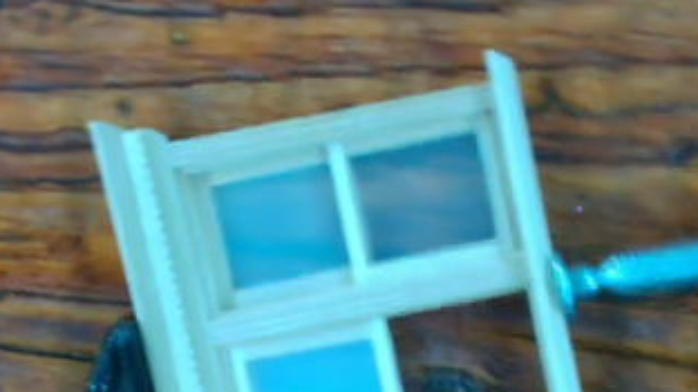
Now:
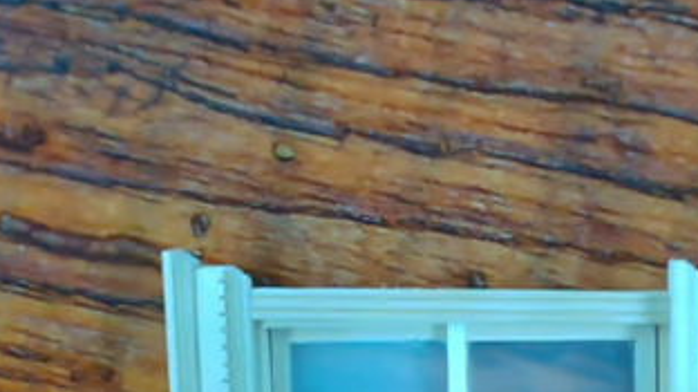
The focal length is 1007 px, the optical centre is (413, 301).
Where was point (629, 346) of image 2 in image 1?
[473, 136]
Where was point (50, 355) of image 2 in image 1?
[29, 234]
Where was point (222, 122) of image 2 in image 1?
[125, 22]
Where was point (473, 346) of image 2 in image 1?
[352, 161]
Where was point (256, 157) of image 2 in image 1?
[157, 45]
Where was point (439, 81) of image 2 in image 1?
out of view
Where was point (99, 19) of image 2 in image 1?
out of view
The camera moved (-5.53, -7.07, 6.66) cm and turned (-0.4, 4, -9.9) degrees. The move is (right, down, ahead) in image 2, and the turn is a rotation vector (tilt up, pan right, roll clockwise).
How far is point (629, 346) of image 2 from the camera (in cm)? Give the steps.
Match in image 1: (473, 136)
Lens distortion: small
Without the rotation = (473, 136) rotated by (0.4, -4, 9.9) degrees = (431, 136)
Shift in y = 136 − 346 = -210 px
Pixels from centre = 136 − 301 = -165 px
Depth = (focal length × move down − pixels from centre × move ahead) / shift = (1007 × (-7.07) − (-165) × 6.66) / (-210) = (-7119.49 − (-1098.9)) / (-210) = -6020.59 / (-210) = 28.7 cm
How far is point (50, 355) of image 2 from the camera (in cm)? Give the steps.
Match in image 1: (29, 234)
Lens distortion: small
Without the rotation = (29, 234) rotated by (0.4, -4, 9.9) degrees = (-35, 152)
Shift in y = 152 − 355 = -203 px
Pixels from centre = 152 − 301 = -149 px
Depth = (focal length × move down − pixels from centre × move ahead) / shift = (1007 × (-7.07) − (-149) × 6.66) / (-203) = (-7119.49 − (-992.34)) / (-203) = -6127.15 / (-203) = 30.2 cm
